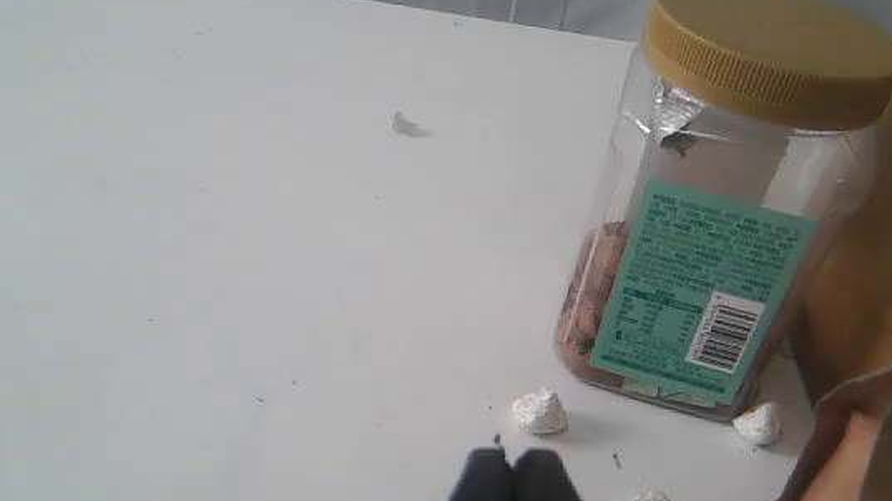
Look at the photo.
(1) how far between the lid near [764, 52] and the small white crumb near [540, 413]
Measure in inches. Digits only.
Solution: 6
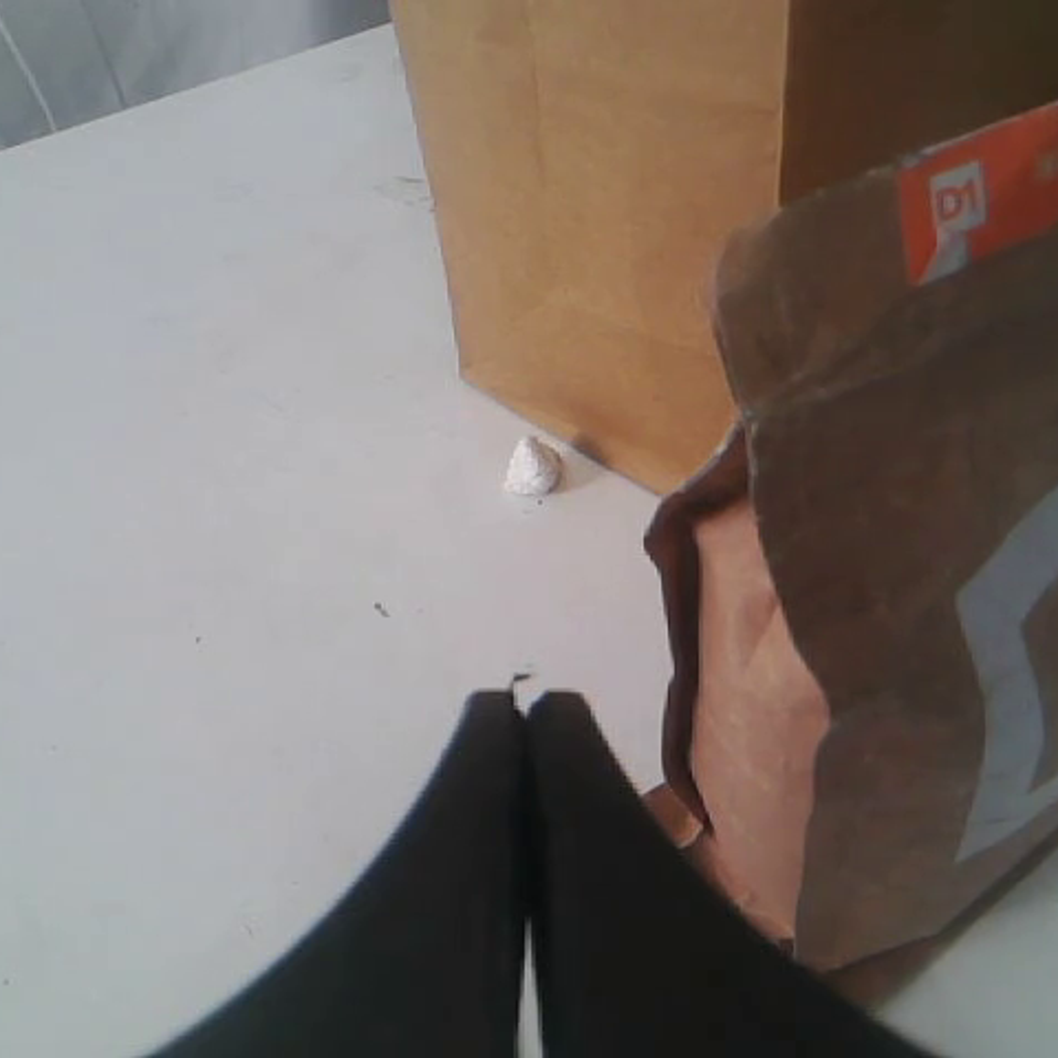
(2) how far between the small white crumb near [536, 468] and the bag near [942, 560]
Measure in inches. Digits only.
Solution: 8
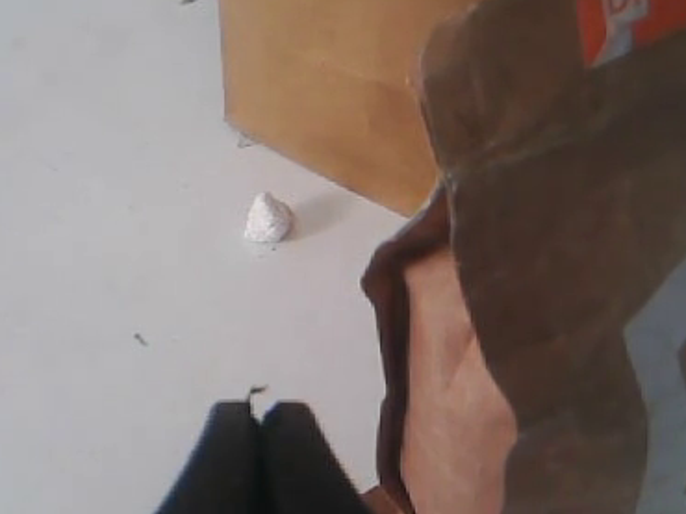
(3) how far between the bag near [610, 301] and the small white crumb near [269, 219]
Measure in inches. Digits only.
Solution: 8
